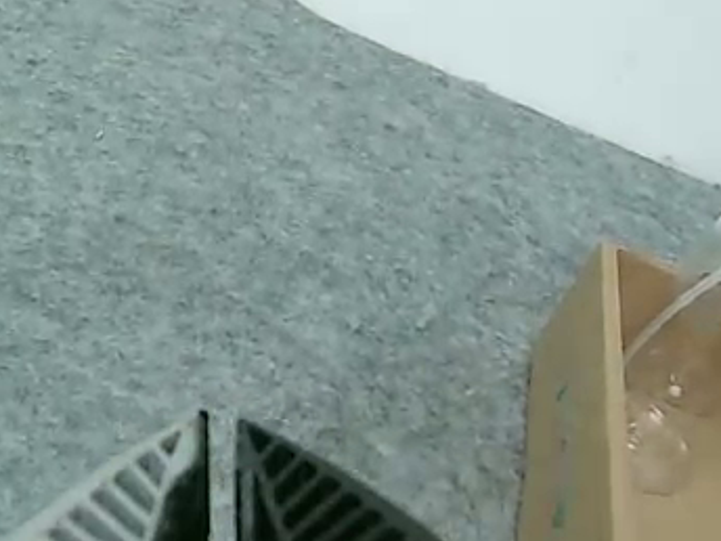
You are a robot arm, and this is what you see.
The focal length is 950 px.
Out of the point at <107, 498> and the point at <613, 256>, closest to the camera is the point at <107, 498>.
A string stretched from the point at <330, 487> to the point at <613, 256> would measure 7.5 inches.
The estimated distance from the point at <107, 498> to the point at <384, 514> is 1.3 inches.
